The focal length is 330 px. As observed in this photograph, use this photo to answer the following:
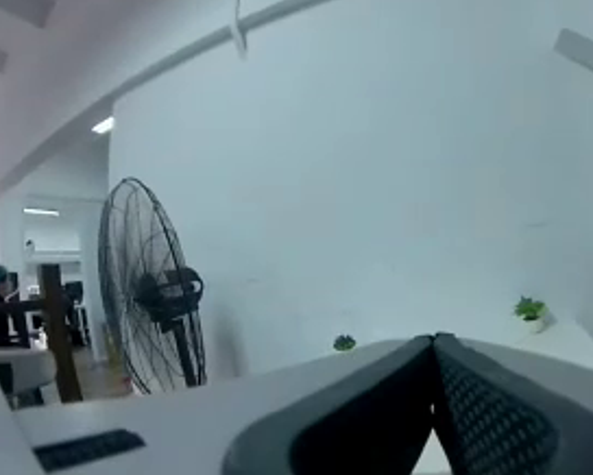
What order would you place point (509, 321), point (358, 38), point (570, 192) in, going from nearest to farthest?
point (570, 192)
point (509, 321)
point (358, 38)

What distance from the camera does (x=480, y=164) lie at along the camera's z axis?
0.844 meters

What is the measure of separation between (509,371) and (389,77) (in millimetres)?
1112

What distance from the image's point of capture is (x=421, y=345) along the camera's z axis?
0.102 meters

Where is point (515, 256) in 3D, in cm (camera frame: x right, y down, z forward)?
(60.2, 7.5, 79.7)

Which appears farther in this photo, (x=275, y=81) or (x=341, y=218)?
(x=275, y=81)

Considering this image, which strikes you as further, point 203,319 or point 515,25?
point 203,319

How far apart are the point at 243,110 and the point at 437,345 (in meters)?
1.366

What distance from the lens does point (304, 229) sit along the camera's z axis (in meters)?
1.167

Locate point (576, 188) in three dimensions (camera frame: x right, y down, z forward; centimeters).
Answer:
(76.7, -11.4, 68.7)

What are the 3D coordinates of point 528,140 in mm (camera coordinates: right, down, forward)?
(657, -273, 760)

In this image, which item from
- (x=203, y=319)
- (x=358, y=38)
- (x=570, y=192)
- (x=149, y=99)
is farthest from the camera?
(x=149, y=99)

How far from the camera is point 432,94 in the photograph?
0.919m

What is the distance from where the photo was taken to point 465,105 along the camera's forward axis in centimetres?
86.2

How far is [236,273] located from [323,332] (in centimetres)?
40.2

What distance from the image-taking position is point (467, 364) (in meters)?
0.084

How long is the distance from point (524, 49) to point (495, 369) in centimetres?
111.2

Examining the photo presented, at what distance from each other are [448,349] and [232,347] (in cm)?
133.5

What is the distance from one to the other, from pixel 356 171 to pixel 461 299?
20.72 inches

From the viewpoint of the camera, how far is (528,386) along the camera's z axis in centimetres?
6.6

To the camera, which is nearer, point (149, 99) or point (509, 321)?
point (509, 321)

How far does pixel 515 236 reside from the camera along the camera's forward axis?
795mm

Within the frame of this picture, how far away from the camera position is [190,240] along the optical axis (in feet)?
4.784
